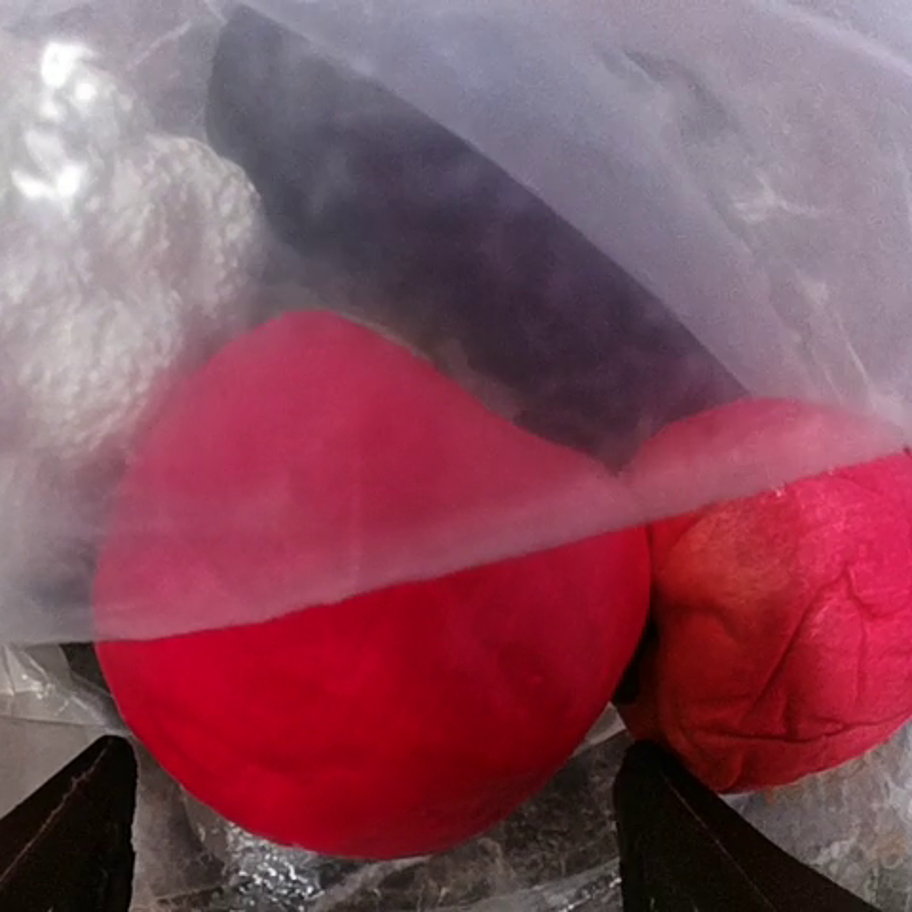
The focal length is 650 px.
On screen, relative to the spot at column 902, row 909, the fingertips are higher.
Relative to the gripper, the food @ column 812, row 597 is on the right.
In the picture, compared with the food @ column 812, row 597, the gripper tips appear lower.
